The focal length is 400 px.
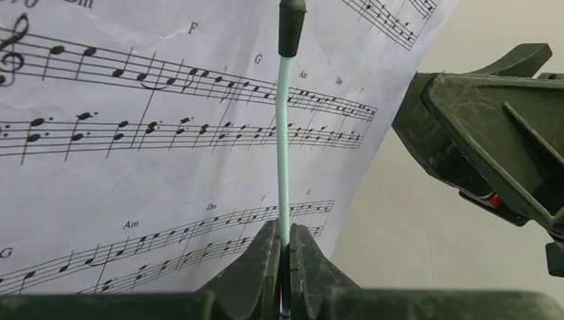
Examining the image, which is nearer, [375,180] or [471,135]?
[471,135]

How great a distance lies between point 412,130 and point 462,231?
0.397 meters

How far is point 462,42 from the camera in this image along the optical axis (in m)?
0.531

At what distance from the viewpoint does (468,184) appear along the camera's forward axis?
223 millimetres

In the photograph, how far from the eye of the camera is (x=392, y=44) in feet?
0.547

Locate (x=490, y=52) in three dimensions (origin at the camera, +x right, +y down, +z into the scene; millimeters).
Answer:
(270, -139, 515)

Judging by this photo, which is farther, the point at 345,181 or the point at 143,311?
the point at 345,181

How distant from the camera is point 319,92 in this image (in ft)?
0.472

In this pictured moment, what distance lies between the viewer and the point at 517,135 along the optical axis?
6.58 inches

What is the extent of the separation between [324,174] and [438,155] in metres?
0.084

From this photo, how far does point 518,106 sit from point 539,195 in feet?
0.136

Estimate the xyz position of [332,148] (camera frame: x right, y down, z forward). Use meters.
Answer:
(0.022, -0.005, 0.174)

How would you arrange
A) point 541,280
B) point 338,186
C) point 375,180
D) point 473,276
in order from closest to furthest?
point 338,186 → point 541,280 → point 473,276 → point 375,180

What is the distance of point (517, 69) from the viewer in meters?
0.230

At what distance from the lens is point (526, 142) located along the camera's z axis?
16.8cm

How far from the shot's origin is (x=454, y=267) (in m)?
0.562

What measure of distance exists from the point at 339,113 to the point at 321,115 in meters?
0.014

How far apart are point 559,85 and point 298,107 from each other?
0.114 metres

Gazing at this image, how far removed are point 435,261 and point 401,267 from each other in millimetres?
55

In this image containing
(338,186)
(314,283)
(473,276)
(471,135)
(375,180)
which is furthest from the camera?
(375,180)

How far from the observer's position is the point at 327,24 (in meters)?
0.125

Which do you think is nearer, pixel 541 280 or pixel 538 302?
pixel 538 302

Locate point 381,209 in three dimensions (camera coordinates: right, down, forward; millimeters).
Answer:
(158, 78, 621)
